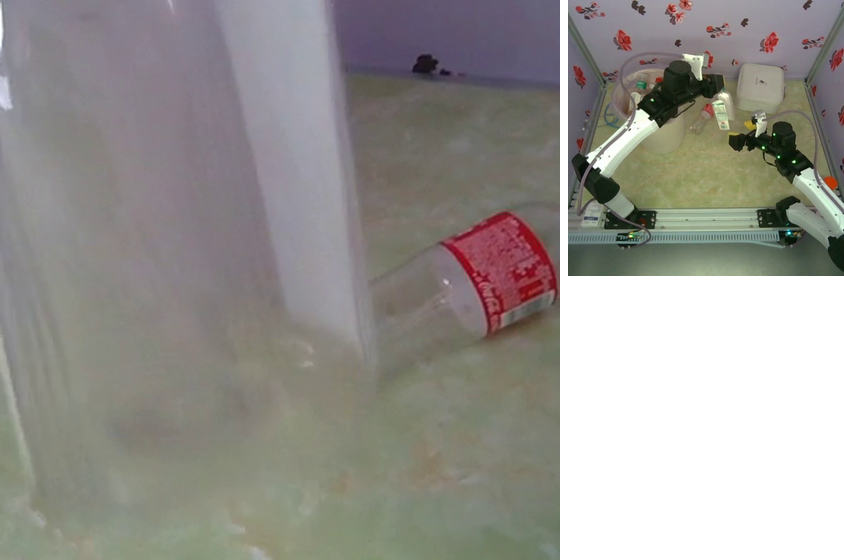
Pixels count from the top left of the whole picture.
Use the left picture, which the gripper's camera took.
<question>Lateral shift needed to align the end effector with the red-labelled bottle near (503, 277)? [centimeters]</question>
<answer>Measured left/right from the fingertips, the red-labelled bottle near (503, 277) sits 14.3cm to the right.</answer>
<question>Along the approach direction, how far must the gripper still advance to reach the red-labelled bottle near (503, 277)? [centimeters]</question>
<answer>The gripper's remaining advance to be level with the red-labelled bottle near (503, 277) is 25.4cm.</answer>
